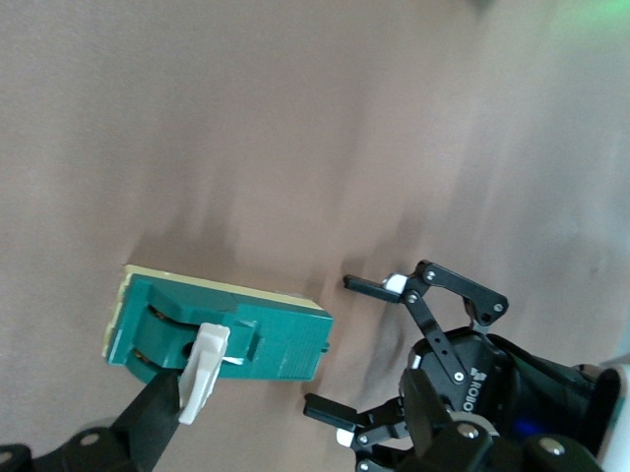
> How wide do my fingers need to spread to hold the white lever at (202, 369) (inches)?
0.5 in
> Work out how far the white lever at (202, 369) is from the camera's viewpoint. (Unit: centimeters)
14.8 cm
